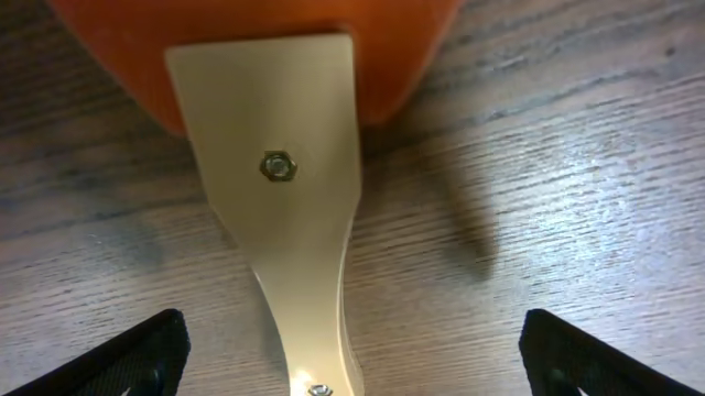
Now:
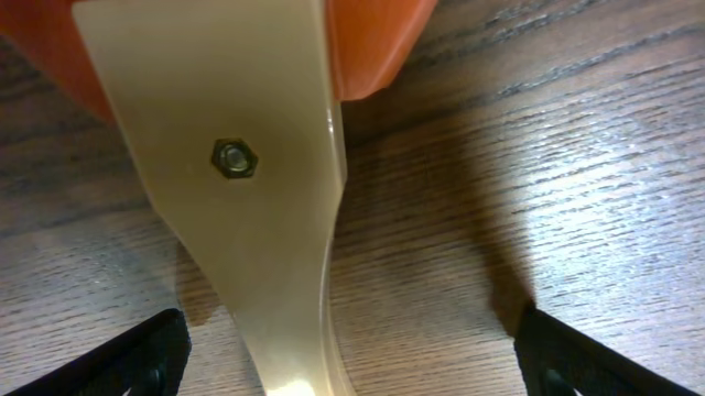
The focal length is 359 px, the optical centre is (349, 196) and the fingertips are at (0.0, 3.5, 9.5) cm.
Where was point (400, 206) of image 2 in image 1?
[404, 206]
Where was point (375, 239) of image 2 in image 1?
[382, 233]
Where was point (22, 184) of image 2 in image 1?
[89, 181]
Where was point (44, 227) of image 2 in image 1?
[103, 218]
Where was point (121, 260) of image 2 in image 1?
[164, 247]
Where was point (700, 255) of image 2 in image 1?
[651, 252]
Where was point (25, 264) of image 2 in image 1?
[83, 250]
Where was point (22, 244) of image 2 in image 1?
[82, 232]
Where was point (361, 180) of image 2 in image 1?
[372, 184]
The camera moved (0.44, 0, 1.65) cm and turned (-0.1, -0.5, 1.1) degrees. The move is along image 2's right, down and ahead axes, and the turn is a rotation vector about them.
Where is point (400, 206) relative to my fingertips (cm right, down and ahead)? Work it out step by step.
In image 1: (404, 206)
Lens distortion: small
With the camera's turn undone = (404, 206) rotated by (0.1, 0.5, -1.1) degrees = (407, 204)
Parallax in x = 407 − 400 = 7 px, too small to triangulate
Depth by eye ≈ 8.1 cm
Right of the camera = (x − centre x) × depth / focal length = (400 − 349) × 8.1 / 359 = 1.2 cm
Down from the camera = (y − centre y) × depth / focal length = (206 − 196) × 8.1 / 359 = 0.2 cm
From the fingertips = (right, down, depth) − fingertips = (1.2, 0.2, 8.1) − (0.0, 3.5, 9.5) = (1.2, -3.3, -1.4) cm
Is that point where the fingertips would close? no
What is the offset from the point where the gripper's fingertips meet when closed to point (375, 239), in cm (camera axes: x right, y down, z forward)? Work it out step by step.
In image 1: (382, 233)
Lens distortion: small
With the camera's turn undone = (382, 233) rotated by (0.1, 0.5, -1.1) degrees = (386, 232)
Parallax in x = 386 − 375 = 11 px
Pixels from centre = 386 − 349 = 37 px
Depth = (focal length × move right − pixels from centre × move ahead) / parallax = (359 × 0.44 − 37 × 1.65) / 11 = (157.96 − 61.05) / 11 = 96.91 / 11 = 8.8 cm
Right of the camera = (x − centre x) × depth / focal length = (375 − 349) × 8.8 / 359 = 0.6 cm
Down from the camera = (y − centre y) × depth / focal length = (239 − 196) × 8.8 / 359 = 1.1 cm
From the fingertips = (right, down, depth) − fingertips = (0.6, 1.1, 8.8) − (0.0, 3.5, 9.5) = (0.6, -2.4, -0.7) cm
Is that point where the fingertips would close? no
